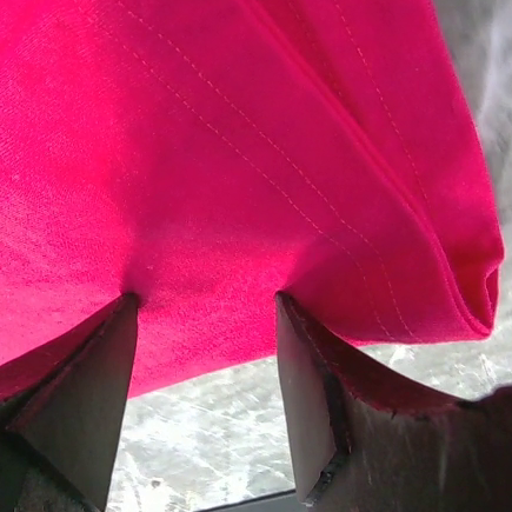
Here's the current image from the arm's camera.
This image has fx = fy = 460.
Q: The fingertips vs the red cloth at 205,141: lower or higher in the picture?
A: lower
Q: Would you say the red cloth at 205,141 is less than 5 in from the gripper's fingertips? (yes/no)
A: yes
